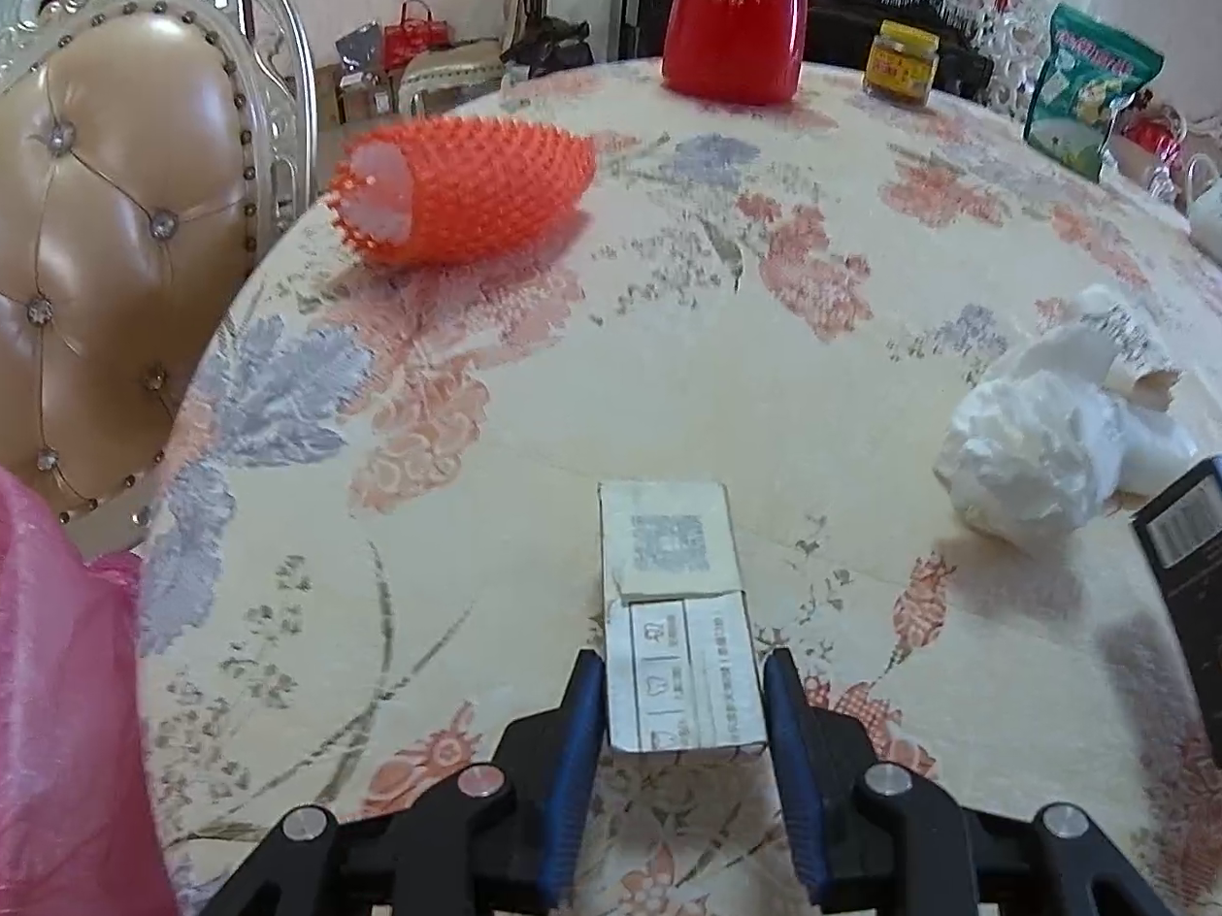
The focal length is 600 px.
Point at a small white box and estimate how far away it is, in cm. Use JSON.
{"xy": [679, 622], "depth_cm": 12.2}
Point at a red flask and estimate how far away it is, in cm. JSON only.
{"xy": [738, 11], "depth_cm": 39.2}
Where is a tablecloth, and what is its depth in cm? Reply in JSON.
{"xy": [786, 292], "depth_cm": 25.9}
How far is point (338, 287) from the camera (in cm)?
23.5
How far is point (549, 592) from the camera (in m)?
0.157
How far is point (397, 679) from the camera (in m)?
0.137
